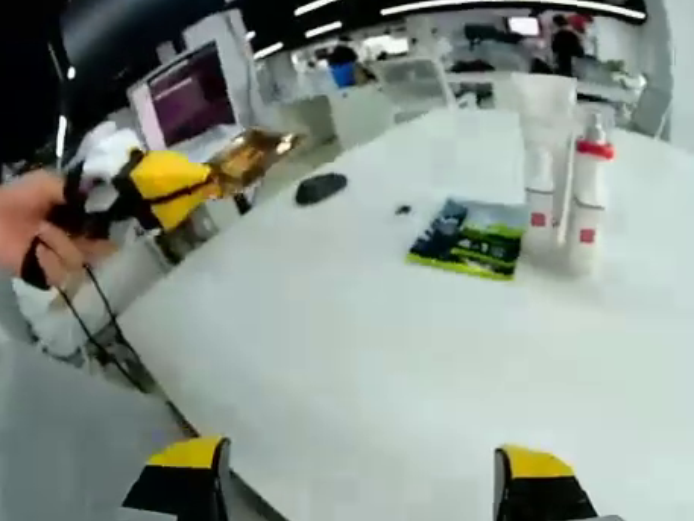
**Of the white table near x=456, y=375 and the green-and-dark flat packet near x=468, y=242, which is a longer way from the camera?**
Probably the green-and-dark flat packet.

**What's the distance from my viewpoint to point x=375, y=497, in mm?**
Approximately 154 millimeters.

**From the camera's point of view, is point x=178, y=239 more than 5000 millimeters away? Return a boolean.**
False

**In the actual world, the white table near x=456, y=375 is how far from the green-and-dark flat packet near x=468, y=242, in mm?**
Best guess: 170 millimeters.

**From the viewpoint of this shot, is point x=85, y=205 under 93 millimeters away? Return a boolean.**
False

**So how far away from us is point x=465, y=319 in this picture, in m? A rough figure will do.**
Roughly 0.26 meters from the viewpoint.

